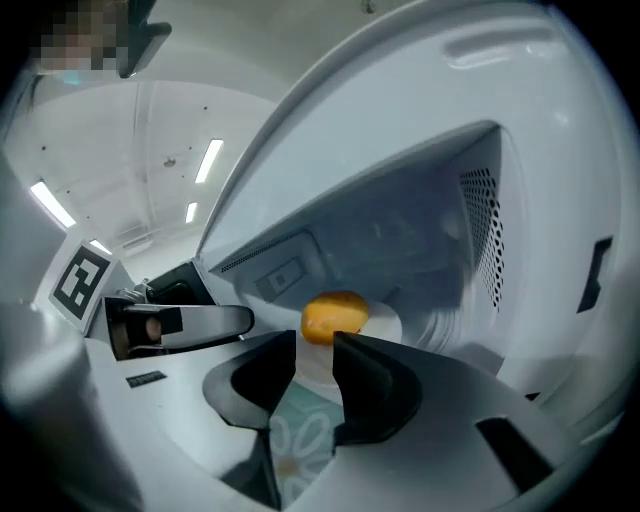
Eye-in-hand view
How far is the spot at pixel x=380, y=372 from me, looking through this camera, in cm? Just the number.
5.4
What depth would a depth sensor at the camera report for the spot at pixel x=330, y=289, in cm? Just the number.
38.1
Which of these is closer to the viewer: the spot at pixel x=222, y=250 or the spot at pixel x=419, y=312?
spot at pixel x=222, y=250
